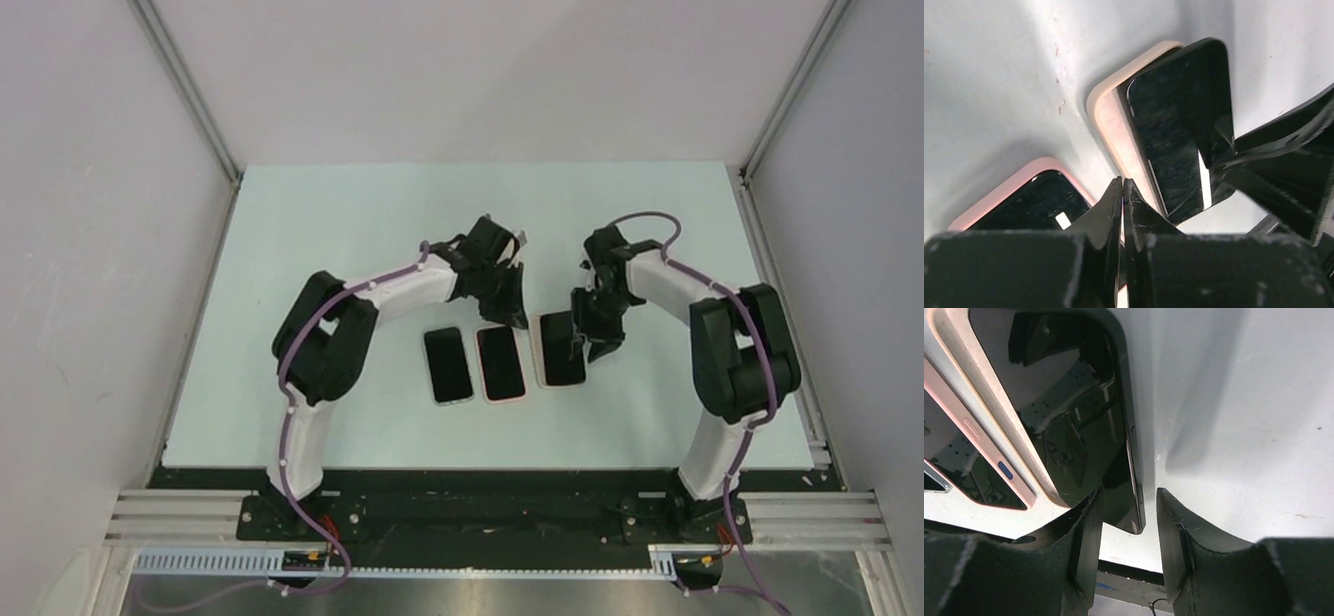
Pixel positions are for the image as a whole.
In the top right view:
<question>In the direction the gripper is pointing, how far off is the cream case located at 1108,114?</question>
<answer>Approx. 4.4 centimetres.</answer>
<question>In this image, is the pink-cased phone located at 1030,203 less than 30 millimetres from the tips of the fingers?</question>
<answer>No</answer>
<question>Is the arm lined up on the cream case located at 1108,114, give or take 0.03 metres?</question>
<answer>Yes</answer>
